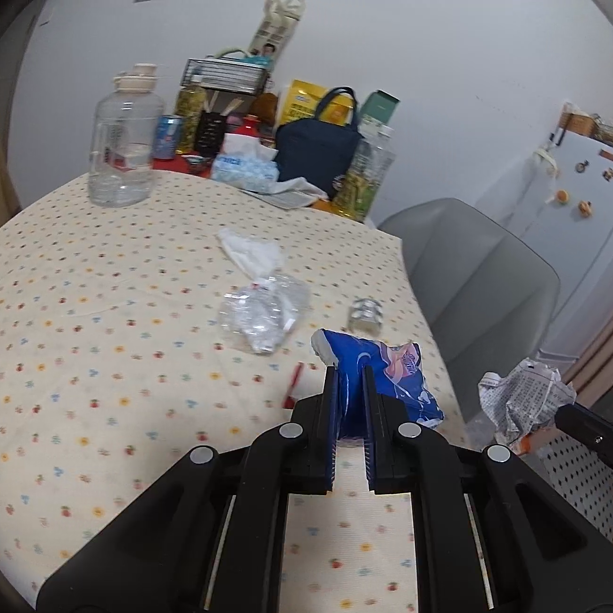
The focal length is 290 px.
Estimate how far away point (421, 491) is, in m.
0.053
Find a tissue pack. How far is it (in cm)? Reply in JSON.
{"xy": [244, 168], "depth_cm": 51.6}
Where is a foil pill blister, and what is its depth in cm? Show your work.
Pixel: (367, 314)
Opposite edges: (348, 313), (382, 320)
Size in the image = √((382 - 348)² + (320 - 313)²) = 35 px
Physical size ≈ 4.0 cm
Distance from the camera = focal length × physical size / size in the image = 290 × 4.0 / 35 = 33.1 cm
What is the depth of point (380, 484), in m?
0.063
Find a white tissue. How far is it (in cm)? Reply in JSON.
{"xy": [251, 248], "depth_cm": 33.5}
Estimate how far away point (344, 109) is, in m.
0.689
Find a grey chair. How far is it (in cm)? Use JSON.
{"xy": [479, 293], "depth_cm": 61.2}
